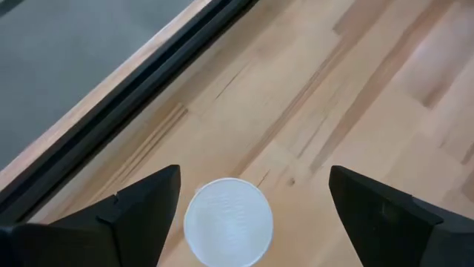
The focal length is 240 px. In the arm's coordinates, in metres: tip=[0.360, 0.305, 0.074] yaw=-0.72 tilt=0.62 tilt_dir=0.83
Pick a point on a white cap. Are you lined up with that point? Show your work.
White cap: pixel (227, 221)
Where the gripper would land if it went straight down: (257, 180)
Error right in the image ≈ -0.015 m
Error up in the image ≈ -0.020 m
Image right, in the arm's axes = (cos(yaw), sin(yaw)) = (cos(-0.72), sin(-0.72)) = (0.752, -0.659)
Image up, in the arm's axes = (-sin(yaw), cos(yaw)) = (0.659, 0.752)
Move = error right × image right + error up × image up = -0.015 × (0.752, -0.659) + (-0.020) × (0.659, 0.752) = (-0.024, -0.005) m
Target = tip + move = (0.360, 0.305) + (-0.024, -0.005) = (0.336, 0.300) m
Length of the move = √((-0.024)² + (-0.005)²) = 0.025 m
Lined up (within 0.02 m)? 0.025 ≥ 0.02, so no
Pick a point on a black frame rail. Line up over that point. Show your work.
Black frame rail: pixel (141, 81)
Where the gripper would land if it went straight down: (257, 180)
Error right in the image ≈ -0.088 m
Error up in the image ≈ 0.082 m
Image right, in the arm's axes = (cos(yaw), sin(yaw)) = (cos(-0.72), sin(-0.72)) = (0.752, -0.659)
Image up, in the arm's axes = (-sin(yaw), cos(yaw)) = (0.659, 0.752)
Move = error right × image right + error up × image up = -0.088 × (0.752, -0.659) + 0.082 × (0.659, 0.752) = (-0.012, 0.120) m
Target = tip + move = (0.360, 0.305) + (-0.012, 0.120) = (0.348, 0.425) m
Length of the move = √((-0.012)² + 0.120²) = 0.121 m
Lined up already (within 0.02 m)? 0.121 ≥ 0.02, so no
